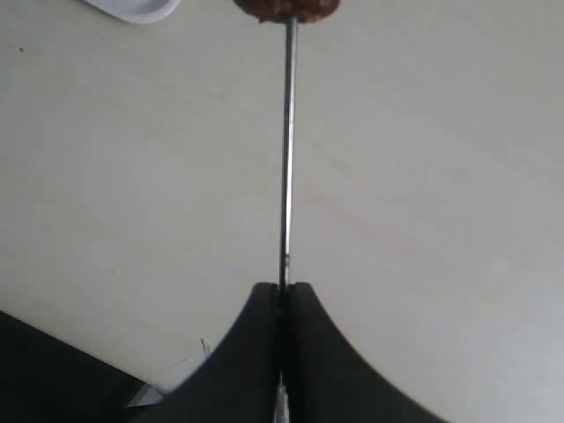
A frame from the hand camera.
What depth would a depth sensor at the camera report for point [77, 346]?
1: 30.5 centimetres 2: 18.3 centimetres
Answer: 1
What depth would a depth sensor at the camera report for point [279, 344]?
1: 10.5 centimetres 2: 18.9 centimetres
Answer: 1
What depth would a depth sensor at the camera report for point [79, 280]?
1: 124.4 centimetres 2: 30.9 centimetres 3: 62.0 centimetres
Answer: 2
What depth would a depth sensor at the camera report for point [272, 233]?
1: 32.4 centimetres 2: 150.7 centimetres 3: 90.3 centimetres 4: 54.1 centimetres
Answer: 1
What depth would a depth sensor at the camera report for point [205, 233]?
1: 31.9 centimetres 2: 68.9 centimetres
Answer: 1
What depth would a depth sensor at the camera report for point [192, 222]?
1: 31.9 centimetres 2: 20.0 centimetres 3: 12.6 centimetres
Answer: 1
